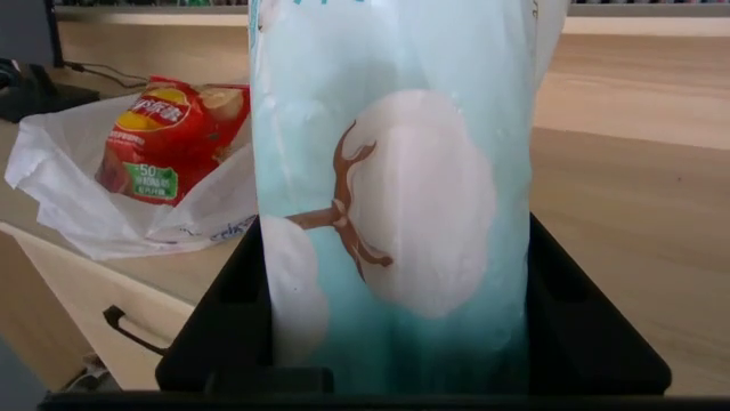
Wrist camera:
**So which is further, the point at (83,369) or the point at (187,357)?**
the point at (83,369)

**Please report the distance between the lens and the point at (23,380). Measure in centimetres.**
around 128.2 cm

**Guess how far the point at (630,155) is from the lens. Measure in centimetres.**
around 54.3 cm

**Tell me how far into the scene the point at (204,133) sits, measured from the camera. Measure in centimetres.**
around 43.9 cm

